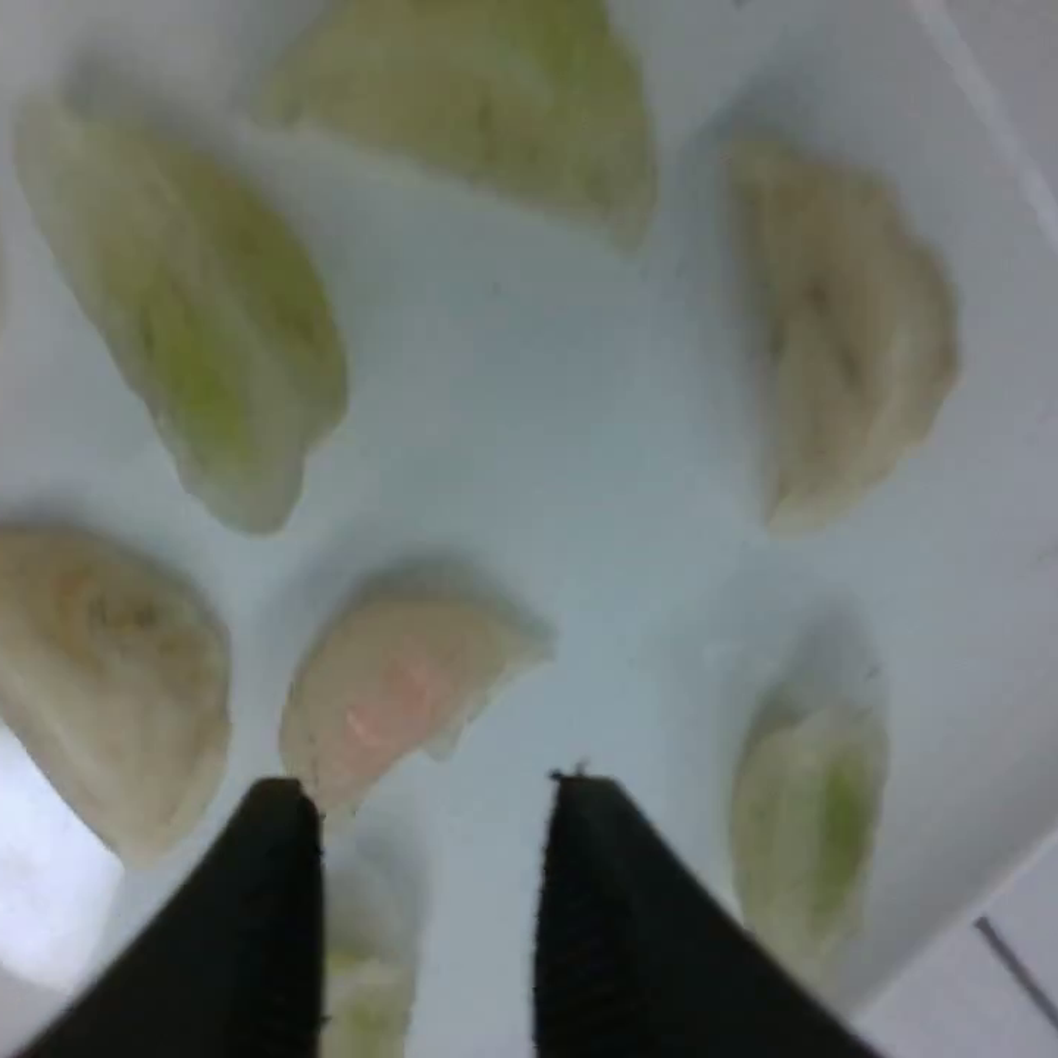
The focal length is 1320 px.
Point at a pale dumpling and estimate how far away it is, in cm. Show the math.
Position in the image: (85, 641)
Endpoints: (7, 724), (185, 586)
Apparent size = sqrt((185 - 7)**2 + (724 - 586)**2) = 225 px
True size ~ 3.1 cm
Depth = focal length * true size / apparent size = 1320 * 3.1 / 225 = 18.2 cm
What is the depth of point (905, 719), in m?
0.213
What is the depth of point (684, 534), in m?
0.204
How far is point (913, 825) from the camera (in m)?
0.216
